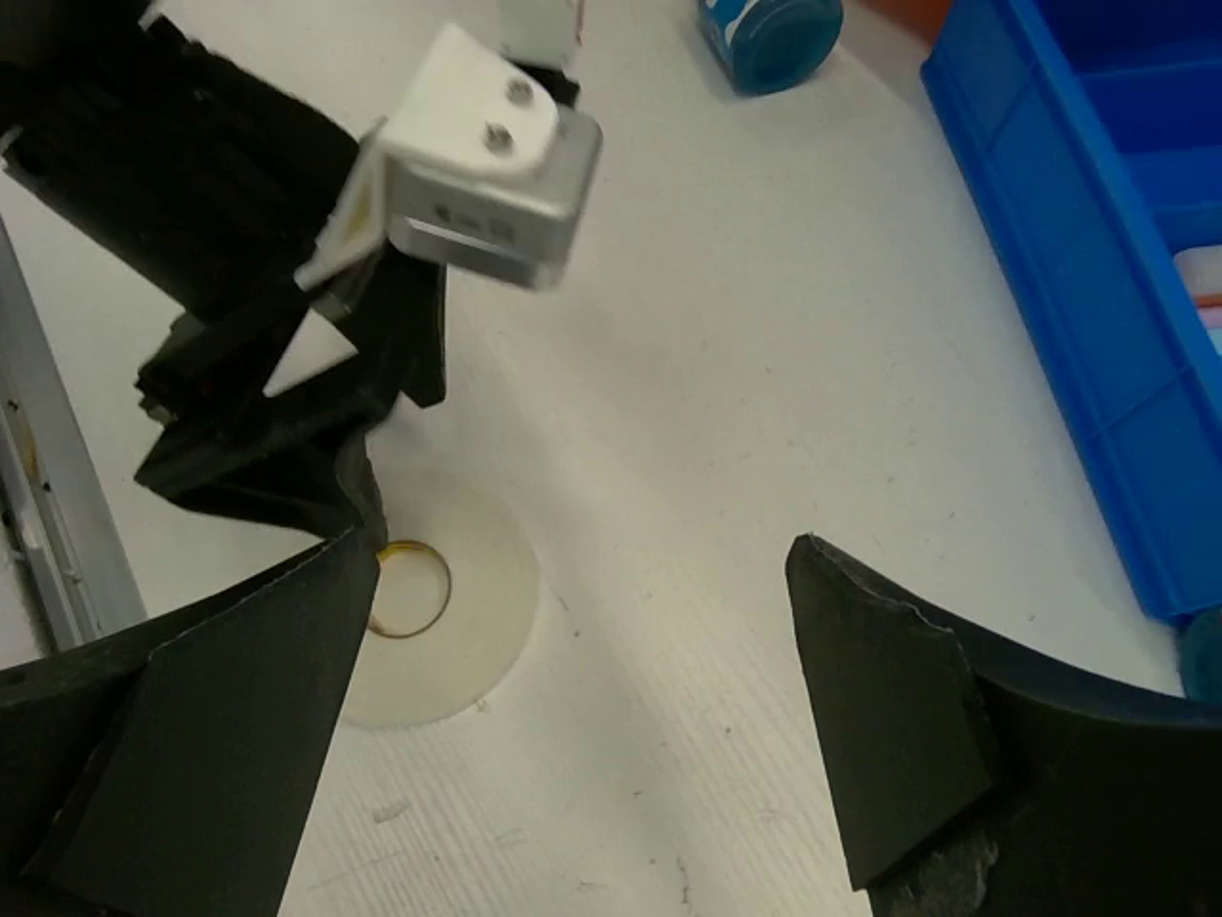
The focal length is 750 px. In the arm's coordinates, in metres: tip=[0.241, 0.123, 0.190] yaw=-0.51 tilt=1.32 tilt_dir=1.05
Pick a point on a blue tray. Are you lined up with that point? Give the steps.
Blue tray: pixel (1079, 106)
Where the gripper would land if it went straight down: (585, 688)
Offset right in the image ≈ 0.208 m
Offset up in the image ≈ 0.228 m
Image right, in the arm's axes = (cos(yaw), sin(yaw)) = (cos(-0.51), sin(-0.51)) = (0.873, -0.488)
Image up, in the arm's axes = (-sin(yaw), cos(yaw)) = (0.488, 0.873)
Move = offset right × image right + offset up × image up = 0.208 × (0.873, -0.488) + 0.228 × (0.488, 0.873) = (0.293, 0.098) m
Target = tip + move = (0.241, 0.123) + (0.293, 0.098) = (0.534, 0.221) m
Length of the move = √(0.293² + 0.098²) = 0.309 m
Lined up (within 0.02 m)? 0.309 ≥ 0.02, so no
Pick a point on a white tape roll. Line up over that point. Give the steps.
White tape roll: pixel (417, 679)
Where the gripper would land if it went straight down: (585, 688)
Offset right in the image ≈ -0.069 m
Offset up in the image ≈ 0.003 m
Image right, in the arm's axes = (cos(yaw), sin(yaw)) = (cos(-0.51), sin(-0.51)) = (0.873, -0.488)
Image up, in the arm's axes = (-sin(yaw), cos(yaw)) = (0.488, 0.873)
Move = offset right × image right + offset up × image up = -0.069 × (0.873, -0.488) + 0.003 × (0.488, 0.873) = (-0.059, 0.036) m
Target = tip + move = (0.241, 0.123) + (-0.059, 0.036) = (0.182, 0.159) m
Length of the move = √((-0.059)² + 0.036²) = 0.069 m
Lined up before the move (within 0.02 m)? 0.069 ≥ 0.02, so no
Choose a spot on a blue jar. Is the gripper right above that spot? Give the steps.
Blue jar: pixel (770, 42)
Where the gripper would land if it went straight down: (585, 688)
Offset right in the image ≈ 0.094 m
Offset up in the image ≈ 0.331 m
Image right, in the arm's axes = (cos(yaw), sin(yaw)) = (cos(-0.51), sin(-0.51)) = (0.873, -0.488)
Image up, in the arm's axes = (-sin(yaw), cos(yaw)) = (0.488, 0.873)
Move = offset right × image right + offset up × image up = 0.094 × (0.873, -0.488) + 0.331 × (0.488, 0.873) = (0.244, 0.243) m
Target = tip + move = (0.241, 0.123) + (0.244, 0.243) = (0.485, 0.366) m
Length of the move = √(0.244² + 0.243²) = 0.344 m
Lined up (within 0.02 m)? 0.344 ≥ 0.02, so no
